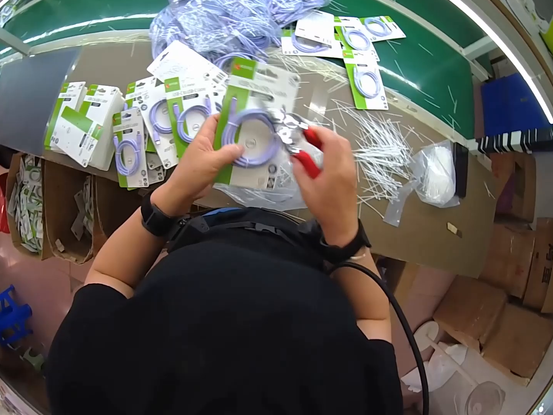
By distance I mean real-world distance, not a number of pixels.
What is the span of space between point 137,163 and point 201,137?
0.859 feet

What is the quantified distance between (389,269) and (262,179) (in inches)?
42.10

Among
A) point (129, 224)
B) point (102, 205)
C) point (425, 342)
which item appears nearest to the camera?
point (129, 224)

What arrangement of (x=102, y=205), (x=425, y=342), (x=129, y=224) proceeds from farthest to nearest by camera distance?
(x=425, y=342)
(x=102, y=205)
(x=129, y=224)

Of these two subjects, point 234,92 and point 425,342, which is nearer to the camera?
point 234,92

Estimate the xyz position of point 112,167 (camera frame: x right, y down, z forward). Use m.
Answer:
(-0.417, -0.105, 0.492)

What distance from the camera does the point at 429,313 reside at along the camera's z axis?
1.336 m

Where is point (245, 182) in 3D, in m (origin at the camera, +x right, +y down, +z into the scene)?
(-0.044, -0.035, 0.334)

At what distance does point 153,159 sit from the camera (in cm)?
47.0

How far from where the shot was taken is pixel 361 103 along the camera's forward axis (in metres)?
0.534

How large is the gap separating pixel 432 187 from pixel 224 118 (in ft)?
1.917

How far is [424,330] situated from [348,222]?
1.771 m

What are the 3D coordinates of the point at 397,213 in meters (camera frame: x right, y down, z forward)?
(0.320, 0.014, 0.566)

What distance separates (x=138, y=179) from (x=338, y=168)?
1.412 feet

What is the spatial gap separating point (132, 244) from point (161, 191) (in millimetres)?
80

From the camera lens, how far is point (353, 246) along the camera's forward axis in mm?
299

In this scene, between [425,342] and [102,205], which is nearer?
[102,205]

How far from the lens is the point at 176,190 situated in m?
0.270

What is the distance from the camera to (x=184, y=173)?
26.8cm

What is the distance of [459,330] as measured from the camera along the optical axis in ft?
3.897

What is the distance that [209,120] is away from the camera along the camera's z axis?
284 mm

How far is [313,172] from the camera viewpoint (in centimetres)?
27.1
